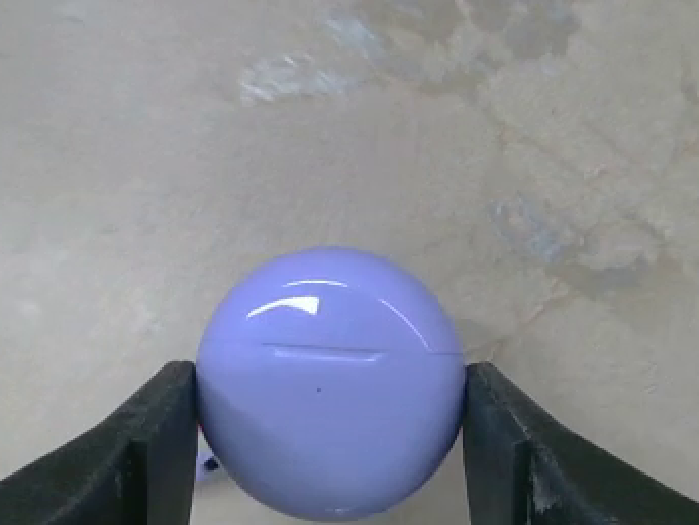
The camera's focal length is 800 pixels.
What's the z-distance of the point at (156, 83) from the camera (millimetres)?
221 mm
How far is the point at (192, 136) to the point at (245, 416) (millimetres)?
107 mm
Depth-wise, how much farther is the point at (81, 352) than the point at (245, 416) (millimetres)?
76 mm
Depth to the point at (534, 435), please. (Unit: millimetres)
105 mm
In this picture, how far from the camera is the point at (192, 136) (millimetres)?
218 mm
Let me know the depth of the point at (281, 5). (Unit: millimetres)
223 mm
